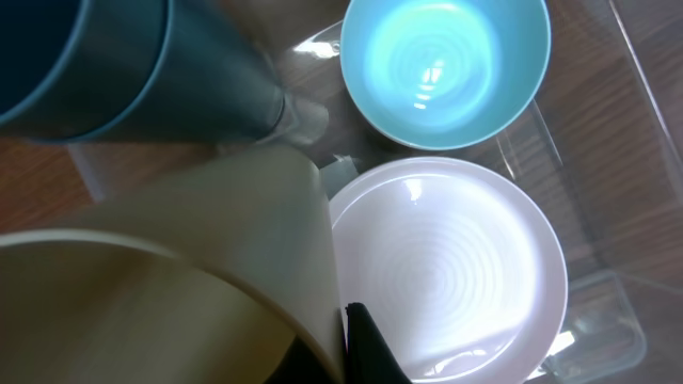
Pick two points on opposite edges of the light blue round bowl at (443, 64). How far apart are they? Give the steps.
Actual size ≈ 11.5 cm
Edges: (343, 75), (543, 75)
Apparent size = 543 - 343 = 200 px
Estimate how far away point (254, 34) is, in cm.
27.9
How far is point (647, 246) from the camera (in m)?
0.265
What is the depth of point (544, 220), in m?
0.235
